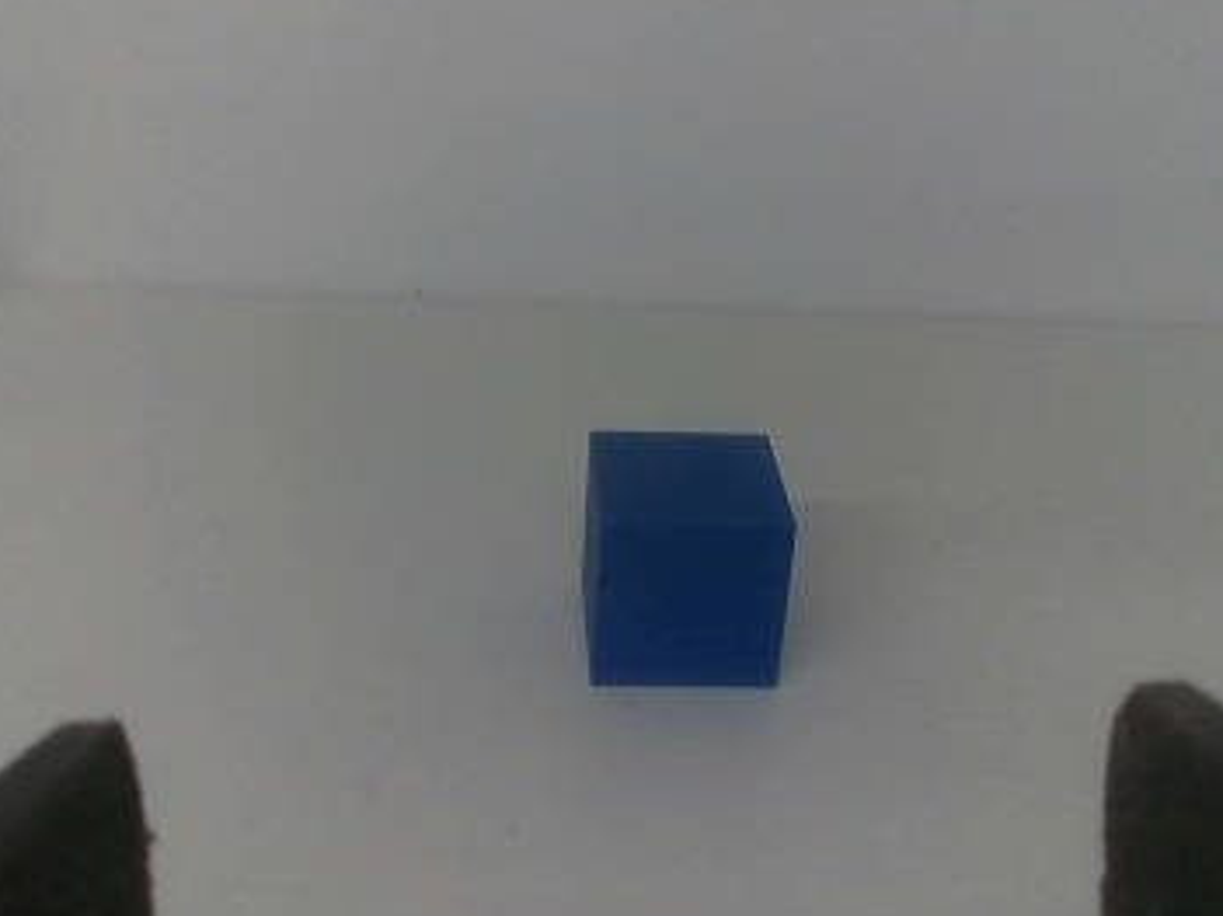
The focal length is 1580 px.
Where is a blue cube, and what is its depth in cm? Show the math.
Pixel: (695, 524)
Edge pixels: (688, 433), (688, 684)
Size in the image = 684 - 433 = 251 px
True size: about 6.7 cm
Depth = focal length * true size / size in the image = 1580 * 6.7 / 251 = 42.2 cm
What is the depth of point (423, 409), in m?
0.550
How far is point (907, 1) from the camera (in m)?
0.580
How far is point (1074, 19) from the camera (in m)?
0.585
